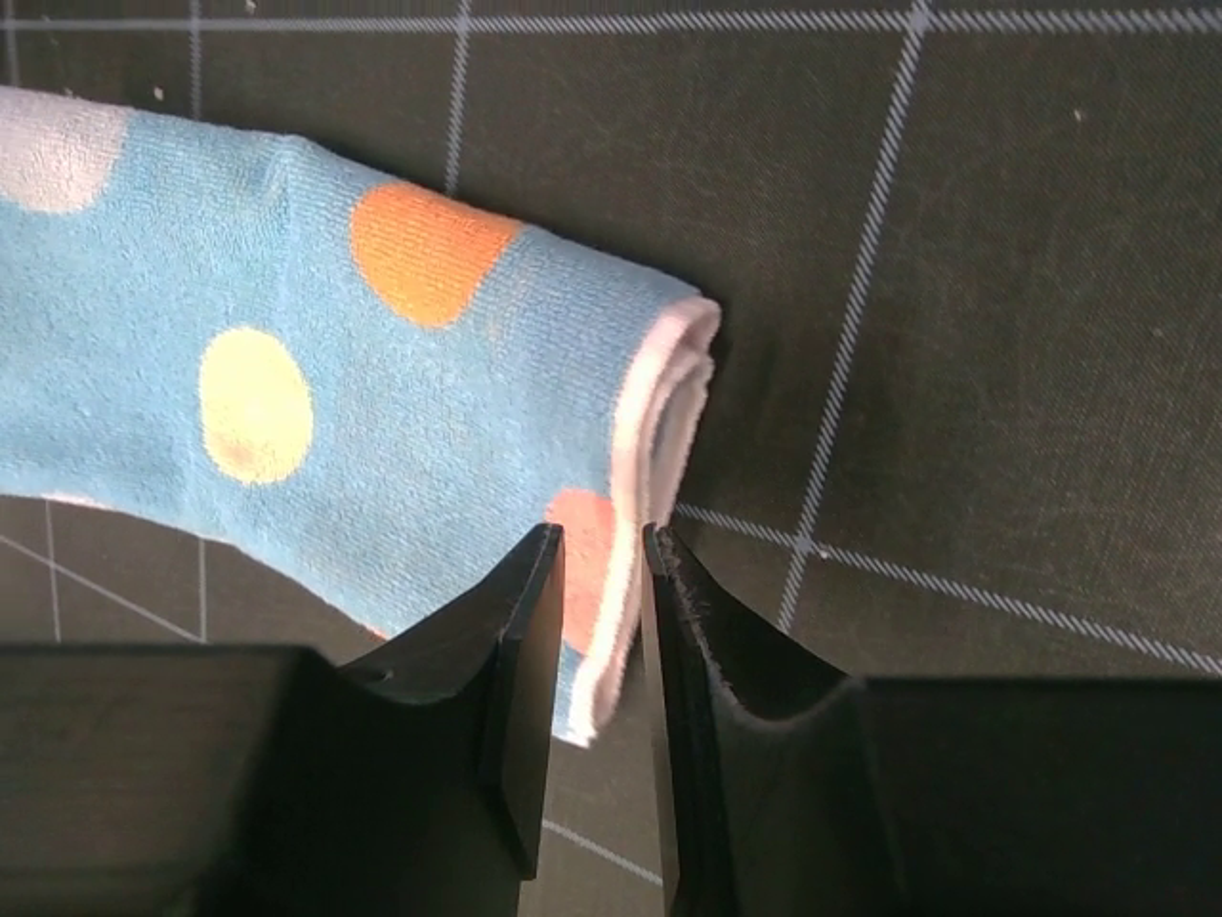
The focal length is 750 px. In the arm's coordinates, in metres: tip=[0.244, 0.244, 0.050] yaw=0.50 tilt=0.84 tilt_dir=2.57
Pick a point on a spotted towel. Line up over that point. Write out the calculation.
Spotted towel: at (287, 421)
Going straight down, the gripper lands at: (634, 530)
Gap right in the image ≈ -0.111 m
Gap up in the image ≈ 0.018 m
Image right, in the arm's axes = (cos(yaw), sin(yaw)) = (cos(0.50), sin(0.50)) = (0.878, 0.479)
Image up, in the arm's axes = (-sin(yaw), cos(yaw)) = (-0.479, 0.878)
Move = gap right * image right + gap up * image up = -0.111 * (0.878, 0.479) + 0.018 * (-0.479, 0.878) = (-0.106, -0.037) m
Target = tip + move = (0.244, 0.244) + (-0.106, -0.037) = (0.138, 0.207) m
Distance to move = sqrt((-0.106)^2 + (-0.037)^2) = 0.112 m
Lined up already (within 0.02 m)? 0.112 >= 0.02, so no
